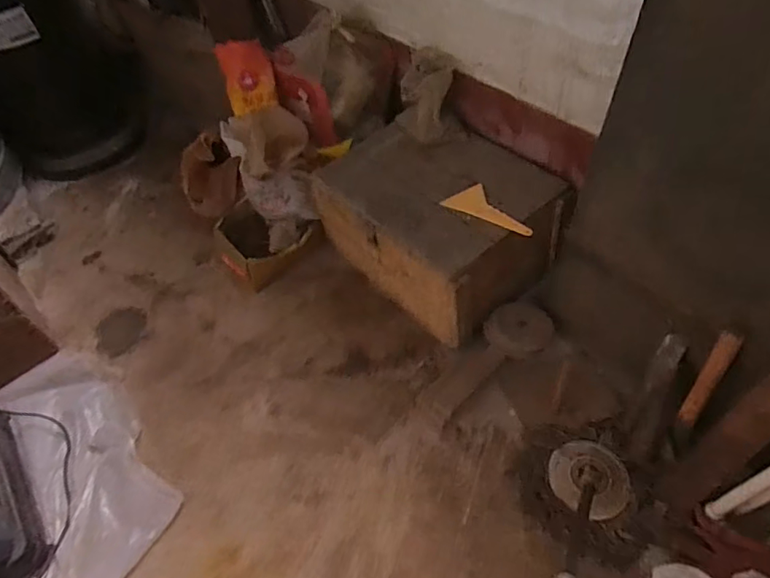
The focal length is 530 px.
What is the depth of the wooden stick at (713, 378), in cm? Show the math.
Edges: (734, 333), (683, 423)
True size ≈ 18.7 cm
Size in pixels = √((734 − 683)² + (423 − 333)²) = 103 px
Distance = focal length × true size / size in pixels = 530 × 18.7 / 103 = 96.2 cm
